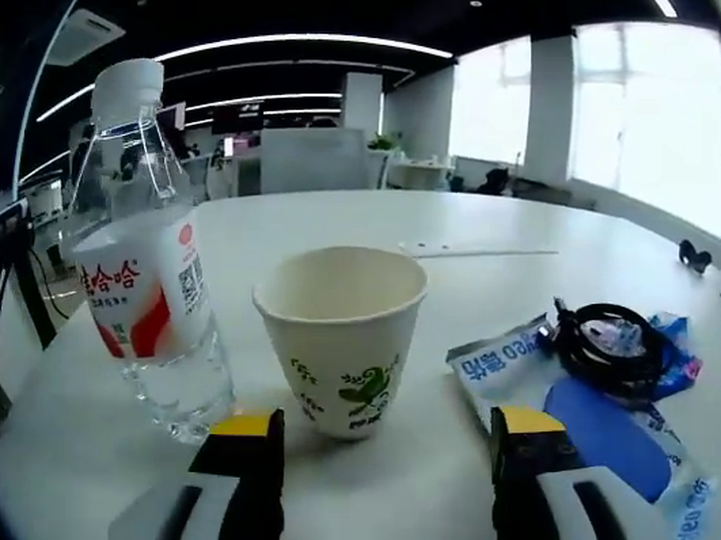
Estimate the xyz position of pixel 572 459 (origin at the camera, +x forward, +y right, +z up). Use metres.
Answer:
(0.053, 0.061, -0.054)

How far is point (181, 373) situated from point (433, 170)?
3.50m

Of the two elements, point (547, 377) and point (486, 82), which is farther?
point (486, 82)

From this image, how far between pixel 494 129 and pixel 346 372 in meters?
3.92

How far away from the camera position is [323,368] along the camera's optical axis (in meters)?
0.10

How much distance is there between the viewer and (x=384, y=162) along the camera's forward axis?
1.82 meters

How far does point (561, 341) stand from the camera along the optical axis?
170mm

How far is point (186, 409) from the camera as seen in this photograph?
0.10 meters

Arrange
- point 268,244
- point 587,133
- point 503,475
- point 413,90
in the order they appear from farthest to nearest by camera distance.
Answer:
point 413,90
point 587,133
point 268,244
point 503,475

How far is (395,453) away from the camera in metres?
0.12

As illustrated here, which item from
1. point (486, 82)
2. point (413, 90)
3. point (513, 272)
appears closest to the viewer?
point (513, 272)

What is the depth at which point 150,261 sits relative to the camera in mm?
80

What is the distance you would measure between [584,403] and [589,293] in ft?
0.75

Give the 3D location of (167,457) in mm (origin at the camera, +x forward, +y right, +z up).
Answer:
(102, -106, -96)

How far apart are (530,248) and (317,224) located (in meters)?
0.37

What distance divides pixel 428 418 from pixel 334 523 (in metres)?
0.08

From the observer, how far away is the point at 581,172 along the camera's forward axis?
2003 millimetres

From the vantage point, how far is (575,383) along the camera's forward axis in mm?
140

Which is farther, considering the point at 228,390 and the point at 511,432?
the point at 228,390

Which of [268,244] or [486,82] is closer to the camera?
[268,244]

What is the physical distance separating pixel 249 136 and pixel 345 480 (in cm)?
338.0

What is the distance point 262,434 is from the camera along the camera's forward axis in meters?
0.08

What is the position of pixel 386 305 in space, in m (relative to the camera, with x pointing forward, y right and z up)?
(0.137, 0.012, -0.017)
